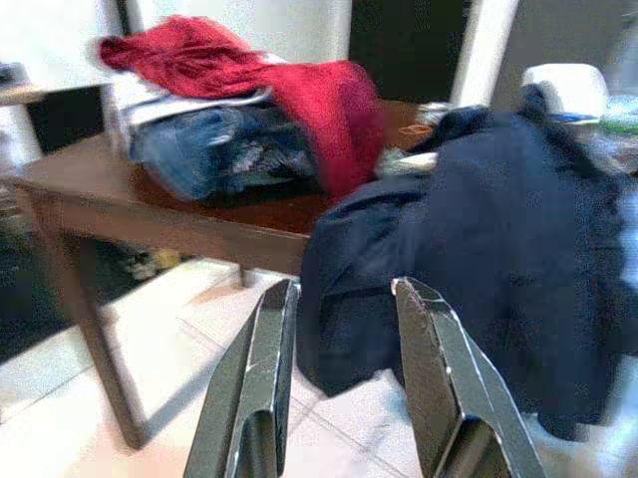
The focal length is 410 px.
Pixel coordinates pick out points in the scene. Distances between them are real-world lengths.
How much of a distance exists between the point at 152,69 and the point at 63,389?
94.0 centimetres

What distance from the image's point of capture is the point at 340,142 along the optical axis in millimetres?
433

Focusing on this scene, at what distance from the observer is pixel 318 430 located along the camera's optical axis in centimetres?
98.3

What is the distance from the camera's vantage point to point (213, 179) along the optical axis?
455 mm

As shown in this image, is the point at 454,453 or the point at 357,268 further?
the point at 357,268

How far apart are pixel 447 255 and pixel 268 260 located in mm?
206

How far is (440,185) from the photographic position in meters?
0.425

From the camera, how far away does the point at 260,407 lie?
6.8cm

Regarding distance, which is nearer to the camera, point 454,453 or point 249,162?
point 454,453

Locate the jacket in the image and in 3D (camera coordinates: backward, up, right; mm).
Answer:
(497, 260), at (-360, -20, 155)

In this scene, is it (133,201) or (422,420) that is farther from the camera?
(133,201)

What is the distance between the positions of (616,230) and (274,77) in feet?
1.220

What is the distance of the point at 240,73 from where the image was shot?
0.469m

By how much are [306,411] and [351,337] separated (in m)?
0.694

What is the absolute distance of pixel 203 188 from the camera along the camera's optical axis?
45.5cm

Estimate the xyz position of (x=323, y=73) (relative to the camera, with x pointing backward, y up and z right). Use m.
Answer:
(-0.462, 0.187, 0.001)

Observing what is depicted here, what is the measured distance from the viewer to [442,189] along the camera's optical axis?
419 mm

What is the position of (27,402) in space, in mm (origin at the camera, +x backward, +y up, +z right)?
(-1014, -411, -735)
